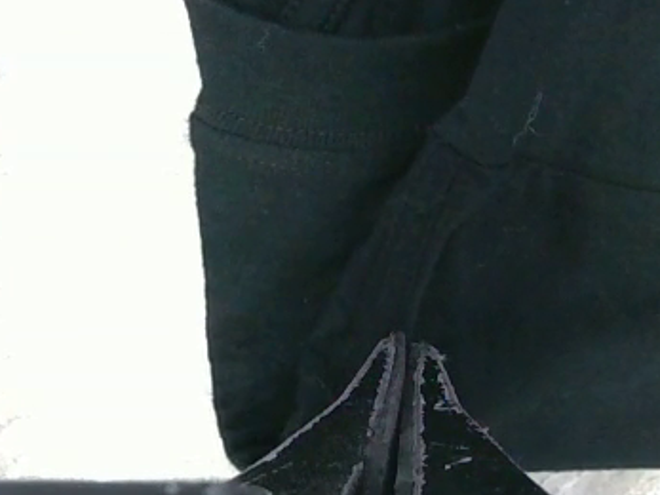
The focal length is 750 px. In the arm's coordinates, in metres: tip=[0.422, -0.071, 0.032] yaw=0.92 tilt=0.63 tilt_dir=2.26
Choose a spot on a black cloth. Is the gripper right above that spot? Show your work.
Black cloth: at (653, 113)
Going straight down, the gripper lands at: (404, 338)
Gap right in the picture ≈ 0.052 m
Gap up in the picture ≈ 0.047 m
Picture right, in the arm's axes = (cos(yaw), sin(yaw)) = (cos(0.92), sin(0.92)) = (0.606, 0.796)
Picture up, in the arm's axes = (-sin(yaw), cos(yaw)) = (-0.796, 0.606)
Move = gap right × picture right + gap up × picture up = 0.052 × (0.606, 0.796) + 0.047 × (-0.796, 0.606) = (-0.006, 0.070) m
New position = tip + move = (0.422, -0.071) + (-0.006, 0.070) = (0.416, -0.001) m
Distance to move = √((-0.006)² + 0.070²) = 0.070 m
Lined up (within 0.02 m)? 0.070 ≥ 0.02, so no
